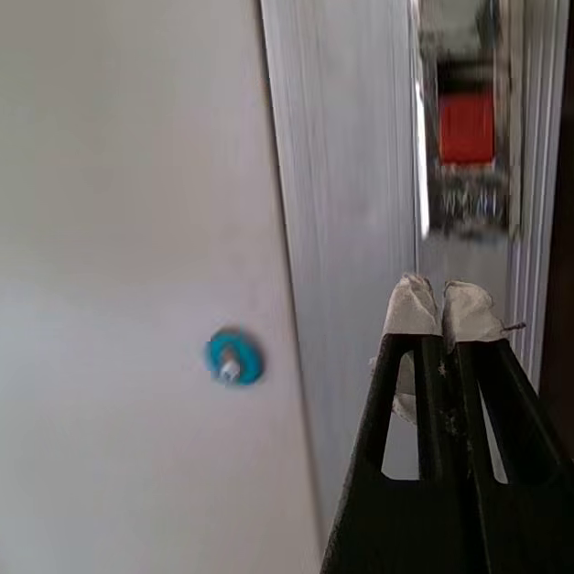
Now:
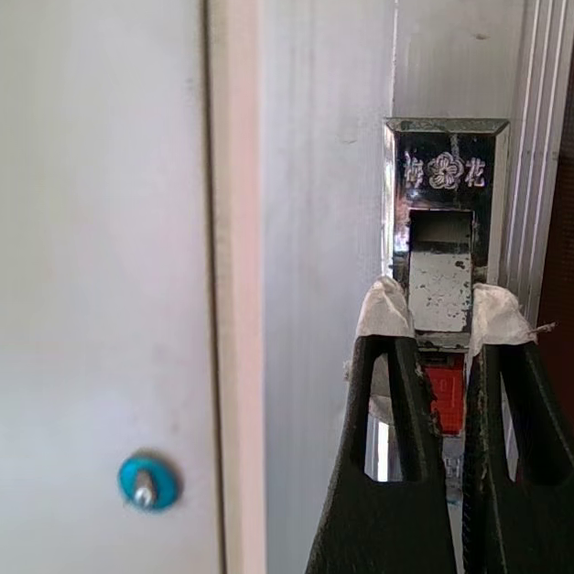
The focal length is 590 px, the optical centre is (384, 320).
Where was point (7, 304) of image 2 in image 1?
[79, 188]
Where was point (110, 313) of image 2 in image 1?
[172, 187]
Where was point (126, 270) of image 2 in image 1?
[180, 140]
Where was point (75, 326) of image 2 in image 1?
[142, 204]
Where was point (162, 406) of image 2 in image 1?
[234, 280]
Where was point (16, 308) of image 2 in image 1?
[87, 192]
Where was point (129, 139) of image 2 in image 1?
out of view
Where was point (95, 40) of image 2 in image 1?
out of view
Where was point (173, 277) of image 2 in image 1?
[226, 143]
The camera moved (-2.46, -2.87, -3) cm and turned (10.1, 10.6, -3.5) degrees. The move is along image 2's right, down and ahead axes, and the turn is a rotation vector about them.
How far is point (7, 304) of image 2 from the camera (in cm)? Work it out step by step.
In image 1: (79, 188)
Lens distortion: small
Without the rotation = (79, 188) rotated by (-10.1, -10.6, 3.5) degrees = (-58, 262)
Disparity in x = -58 - 7 = -65 px
Pixels from centre = -58 - 384 = -442 px
Depth = (focal length * move right - pixels from centre * move ahead) / disparity = (590 * (-2.46) - (-442) * (-3)) / (-65) = (-1451.4 - 1326) / (-65) = -2777.4 / (-65) = 42.7 cm
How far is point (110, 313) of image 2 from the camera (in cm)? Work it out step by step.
In image 1: (172, 187)
Lens distortion: small
Without the rotation = (172, 187) rotated by (-10.1, -10.6, 3.5) degrees = (52, 270)
Disparity in x = 52 - 110 = -58 px
Pixels from centre = 52 - 384 = -332 px
Depth = (focal length * move right - pixels from centre * move ahead) / disparity = (590 * (-2.46) - (-332) * (-3)) / (-58) = (-1451.4 - 996) / (-58) = -2447.4 / (-58) = 42.2 cm
